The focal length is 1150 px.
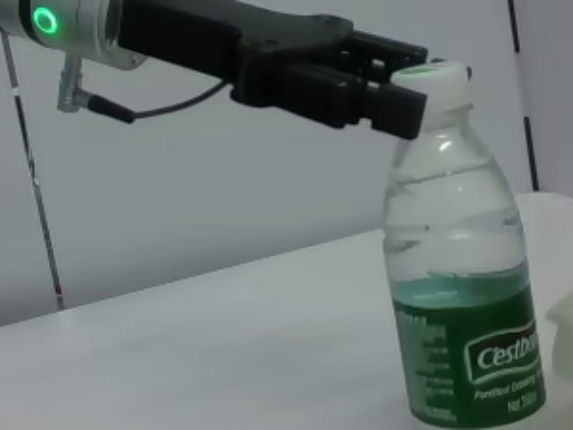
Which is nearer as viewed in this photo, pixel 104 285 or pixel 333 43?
pixel 333 43

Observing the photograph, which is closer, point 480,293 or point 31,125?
point 480,293

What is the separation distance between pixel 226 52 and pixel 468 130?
0.359ft

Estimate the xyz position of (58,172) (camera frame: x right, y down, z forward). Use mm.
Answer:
(-179, -33, 899)

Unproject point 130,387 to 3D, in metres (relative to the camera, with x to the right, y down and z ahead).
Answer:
(-0.094, 0.104, 0.706)

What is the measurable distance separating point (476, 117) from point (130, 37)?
0.513m

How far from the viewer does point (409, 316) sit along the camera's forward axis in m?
0.507

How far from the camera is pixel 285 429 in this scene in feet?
2.000

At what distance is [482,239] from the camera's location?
1.604 ft

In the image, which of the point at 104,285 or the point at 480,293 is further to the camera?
the point at 104,285

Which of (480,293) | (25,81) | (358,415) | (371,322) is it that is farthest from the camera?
(25,81)

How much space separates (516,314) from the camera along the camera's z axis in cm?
49.5

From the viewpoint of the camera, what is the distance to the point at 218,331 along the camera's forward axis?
2.559 ft

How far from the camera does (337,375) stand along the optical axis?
66.9 cm

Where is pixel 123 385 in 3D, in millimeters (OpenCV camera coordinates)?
(-100, 104, 711)

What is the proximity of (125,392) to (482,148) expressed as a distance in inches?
11.76

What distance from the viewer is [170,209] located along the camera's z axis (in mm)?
930

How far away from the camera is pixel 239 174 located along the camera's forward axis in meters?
0.940

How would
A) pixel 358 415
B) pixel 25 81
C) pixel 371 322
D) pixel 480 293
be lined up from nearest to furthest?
pixel 480 293 < pixel 358 415 < pixel 371 322 < pixel 25 81

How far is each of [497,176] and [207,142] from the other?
1.493 feet

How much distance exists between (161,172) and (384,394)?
1.152 feet

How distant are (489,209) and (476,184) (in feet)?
0.039

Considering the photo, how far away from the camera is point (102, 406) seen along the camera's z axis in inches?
26.83
